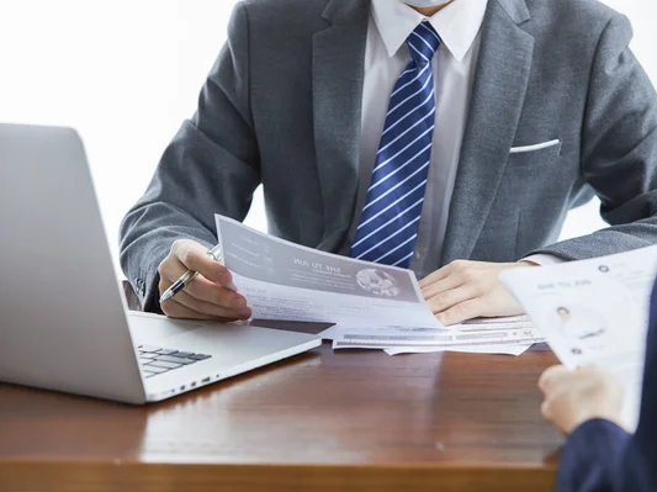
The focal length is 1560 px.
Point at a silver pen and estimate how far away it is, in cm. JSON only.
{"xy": [187, 276], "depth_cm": 162.4}
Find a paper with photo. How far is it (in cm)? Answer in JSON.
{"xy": [317, 282], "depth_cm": 156.1}
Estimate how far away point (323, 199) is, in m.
1.98
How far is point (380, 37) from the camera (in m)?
1.98
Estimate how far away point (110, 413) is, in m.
1.32
